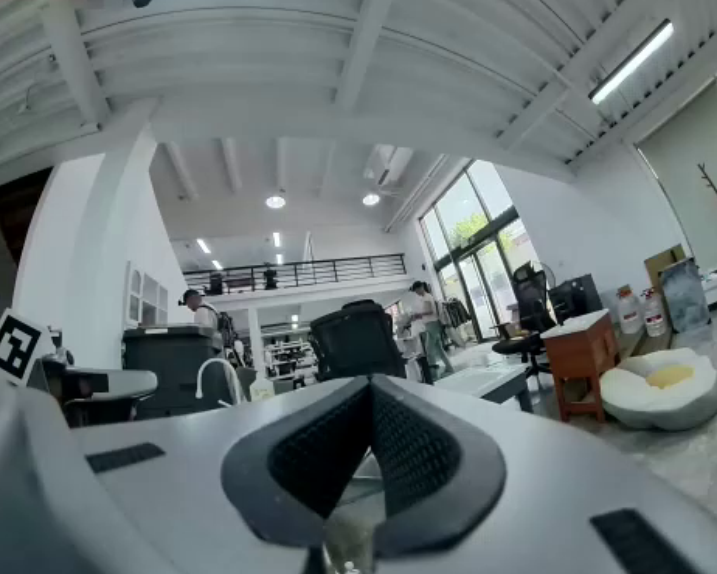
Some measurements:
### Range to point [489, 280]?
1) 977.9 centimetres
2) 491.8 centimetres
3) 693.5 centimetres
2

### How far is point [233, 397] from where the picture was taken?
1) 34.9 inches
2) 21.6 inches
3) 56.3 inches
3

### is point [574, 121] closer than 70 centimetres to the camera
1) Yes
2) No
2

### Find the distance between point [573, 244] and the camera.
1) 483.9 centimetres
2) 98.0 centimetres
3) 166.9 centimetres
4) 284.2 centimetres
4

